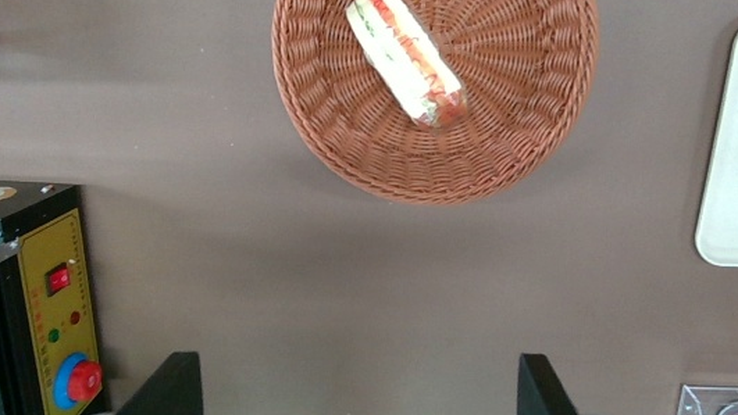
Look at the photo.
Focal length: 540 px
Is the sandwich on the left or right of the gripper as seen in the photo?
right

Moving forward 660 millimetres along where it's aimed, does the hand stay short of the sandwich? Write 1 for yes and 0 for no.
0

